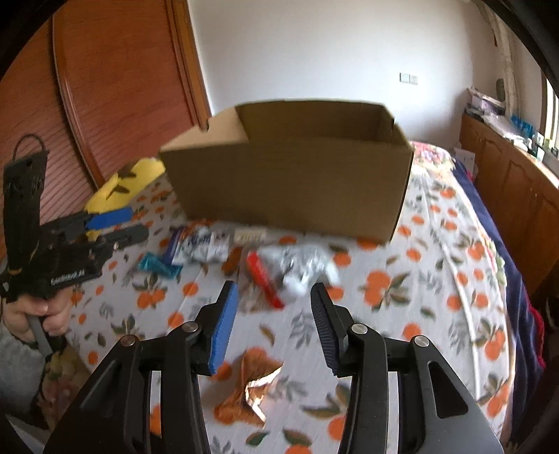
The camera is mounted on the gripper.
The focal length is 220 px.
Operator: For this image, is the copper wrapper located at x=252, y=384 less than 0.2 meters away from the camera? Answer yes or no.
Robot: Yes.
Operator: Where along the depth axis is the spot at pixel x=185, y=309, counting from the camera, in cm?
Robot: 20.8 centimeters.
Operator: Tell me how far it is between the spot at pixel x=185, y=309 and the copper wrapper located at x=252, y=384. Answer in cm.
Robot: 11.3 centimeters.
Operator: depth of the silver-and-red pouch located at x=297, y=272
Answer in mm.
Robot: 203 millimeters.
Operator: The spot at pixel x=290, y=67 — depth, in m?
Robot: 1.493 meters.
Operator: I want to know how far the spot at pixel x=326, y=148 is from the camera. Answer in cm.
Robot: 17.9 centimeters.
